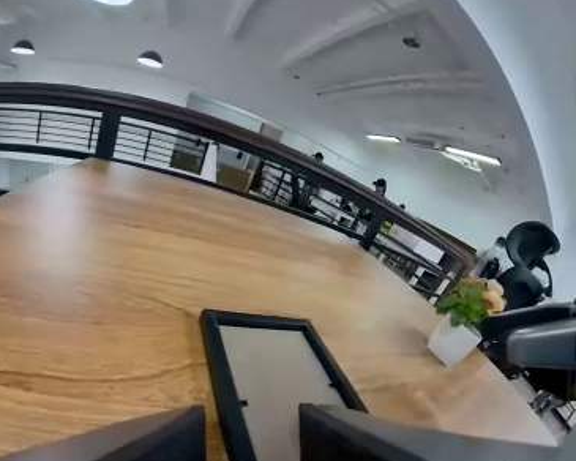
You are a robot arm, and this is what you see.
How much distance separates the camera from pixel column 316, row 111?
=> 603.4 cm
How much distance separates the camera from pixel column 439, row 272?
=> 213.1 cm
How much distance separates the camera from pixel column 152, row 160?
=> 498.7 cm
